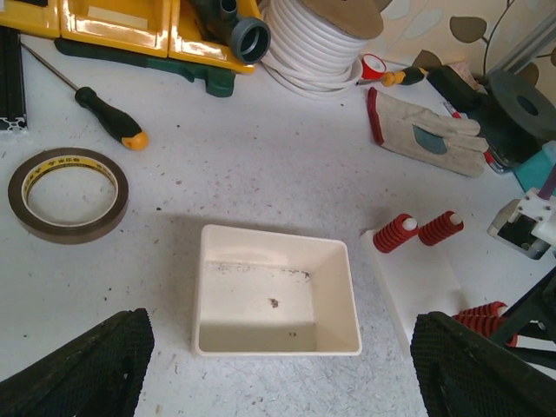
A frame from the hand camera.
For the jaws to reach the black-and-orange screwdriver at (118, 123), they need to travel 7 in to the left, 0 in up and 12 in forward.
To be level with the shallow cream plastic tray at (274, 294), the gripper must still advance 9 in.
Relative to the end effector, the shallow cream plastic tray at (274, 294) falls on the left.
